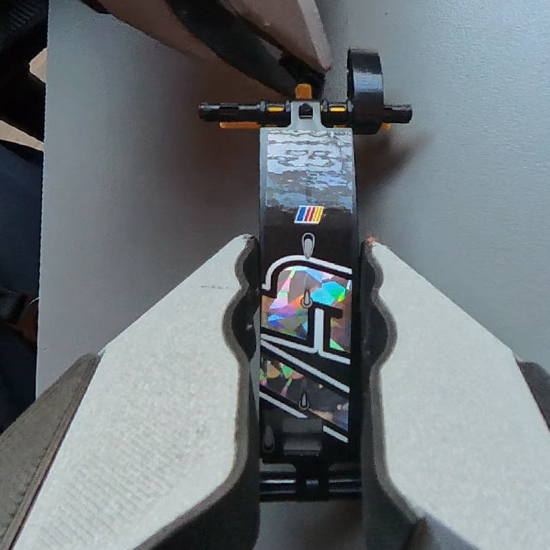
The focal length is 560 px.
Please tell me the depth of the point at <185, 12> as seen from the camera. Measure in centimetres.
around 16.3 centimetres
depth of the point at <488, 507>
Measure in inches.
around 2.6 inches
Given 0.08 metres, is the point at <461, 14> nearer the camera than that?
no
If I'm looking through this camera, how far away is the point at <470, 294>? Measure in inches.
around 5.4 inches
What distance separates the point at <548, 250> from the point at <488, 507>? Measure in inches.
around 3.1 inches
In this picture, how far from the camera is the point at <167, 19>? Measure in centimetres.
around 16.5 centimetres
